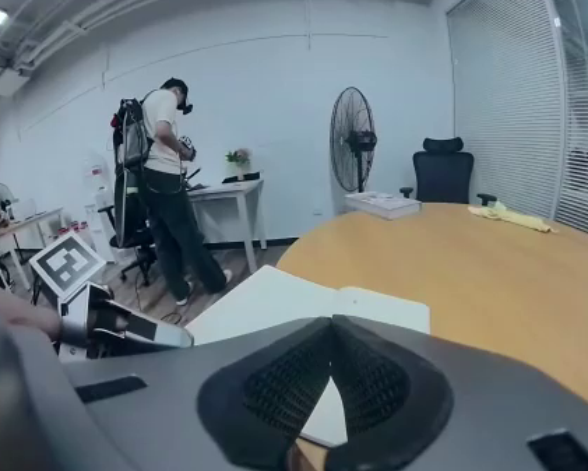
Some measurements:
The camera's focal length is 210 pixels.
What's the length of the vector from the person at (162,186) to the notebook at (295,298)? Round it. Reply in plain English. From the person at (162,186) to the notebook at (295,298) it is 1.21 m.
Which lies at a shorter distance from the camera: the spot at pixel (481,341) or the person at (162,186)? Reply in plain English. Between the spot at pixel (481,341) and the person at (162,186), the one that comes first in depth is the spot at pixel (481,341).
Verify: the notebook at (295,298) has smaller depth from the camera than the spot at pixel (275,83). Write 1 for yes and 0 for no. 1
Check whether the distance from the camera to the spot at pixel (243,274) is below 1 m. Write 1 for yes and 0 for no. 0
